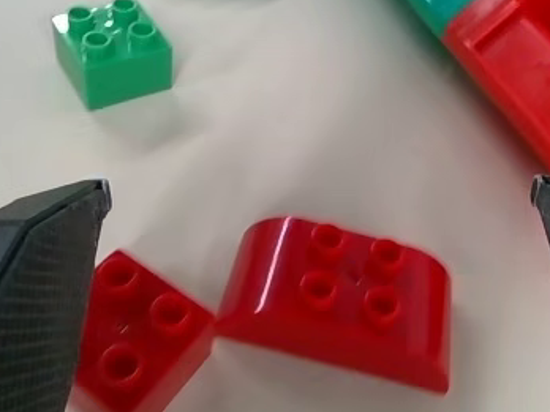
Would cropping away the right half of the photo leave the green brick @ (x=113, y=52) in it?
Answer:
yes
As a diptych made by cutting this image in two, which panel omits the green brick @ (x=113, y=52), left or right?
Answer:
right
